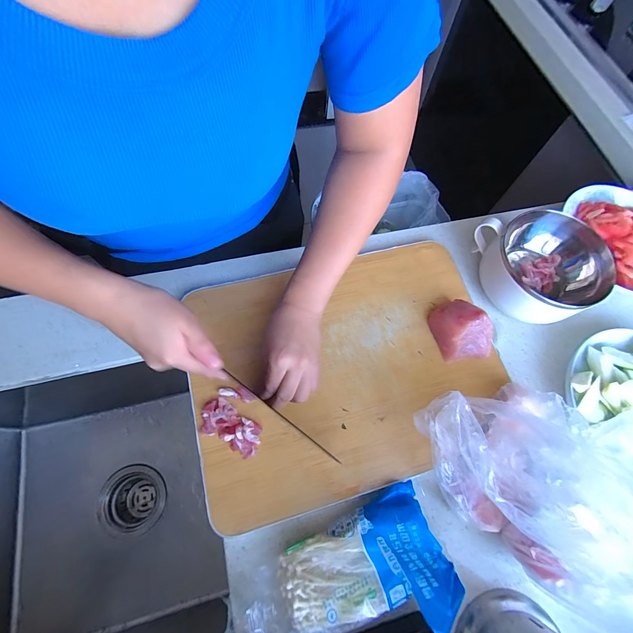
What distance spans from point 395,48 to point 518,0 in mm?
1057

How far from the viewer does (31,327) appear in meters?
0.42

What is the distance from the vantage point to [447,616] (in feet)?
0.92

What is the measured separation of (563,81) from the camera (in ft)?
2.47

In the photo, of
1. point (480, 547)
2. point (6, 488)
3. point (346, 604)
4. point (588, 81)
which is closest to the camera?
point (346, 604)

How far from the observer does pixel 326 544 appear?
320 mm

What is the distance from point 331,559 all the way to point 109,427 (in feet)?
1.53

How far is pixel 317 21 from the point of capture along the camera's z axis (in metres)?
0.19

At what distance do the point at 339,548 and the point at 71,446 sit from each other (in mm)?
515

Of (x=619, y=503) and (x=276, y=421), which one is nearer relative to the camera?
(x=619, y=503)

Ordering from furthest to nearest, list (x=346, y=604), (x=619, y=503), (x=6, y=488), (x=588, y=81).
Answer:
(x=588, y=81) → (x=6, y=488) → (x=346, y=604) → (x=619, y=503)

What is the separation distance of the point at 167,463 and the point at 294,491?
12.52 inches

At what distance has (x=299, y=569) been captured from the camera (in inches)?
12.38

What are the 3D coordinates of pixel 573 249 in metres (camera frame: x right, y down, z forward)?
(0.333, -0.086, 0.417)

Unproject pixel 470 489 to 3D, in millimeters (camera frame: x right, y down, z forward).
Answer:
(165, 186, 345)

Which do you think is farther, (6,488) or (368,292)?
(6,488)

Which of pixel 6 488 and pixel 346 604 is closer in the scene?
pixel 346 604

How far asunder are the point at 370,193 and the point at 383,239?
18.9cm

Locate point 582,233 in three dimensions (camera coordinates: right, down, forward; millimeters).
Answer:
(364, -114, 439)

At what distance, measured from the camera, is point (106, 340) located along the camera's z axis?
416mm

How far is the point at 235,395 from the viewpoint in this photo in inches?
15.15

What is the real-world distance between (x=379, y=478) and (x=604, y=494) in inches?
7.87

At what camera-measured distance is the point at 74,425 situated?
57.5cm
